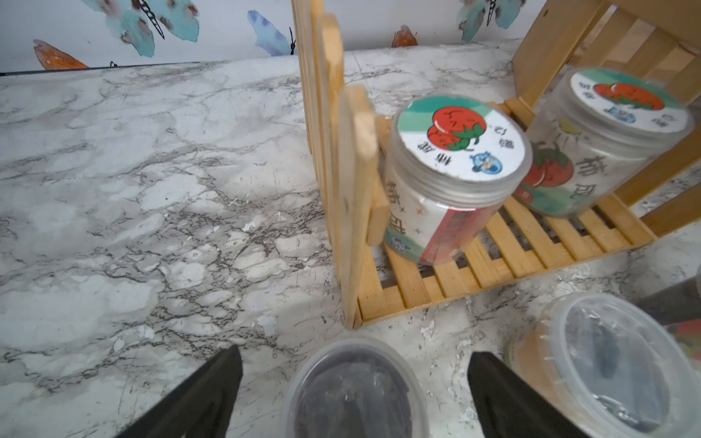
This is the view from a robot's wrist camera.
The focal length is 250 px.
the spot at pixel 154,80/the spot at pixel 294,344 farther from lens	The spot at pixel 154,80.
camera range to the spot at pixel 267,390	6.5 in.
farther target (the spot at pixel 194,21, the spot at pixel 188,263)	The spot at pixel 194,21.
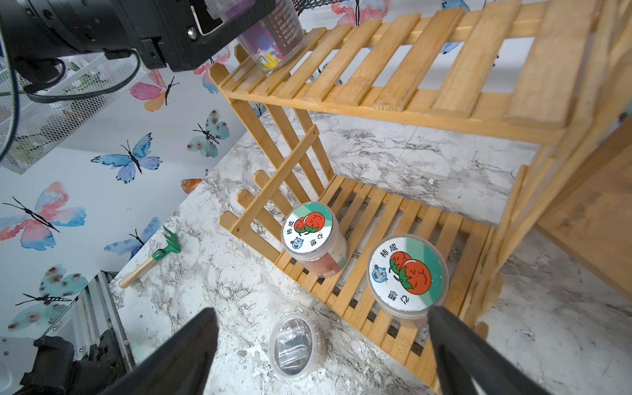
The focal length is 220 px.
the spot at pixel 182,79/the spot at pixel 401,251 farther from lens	The spot at pixel 182,79.
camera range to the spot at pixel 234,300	16.5 in.
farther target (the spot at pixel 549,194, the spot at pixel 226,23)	The spot at pixel 226,23.
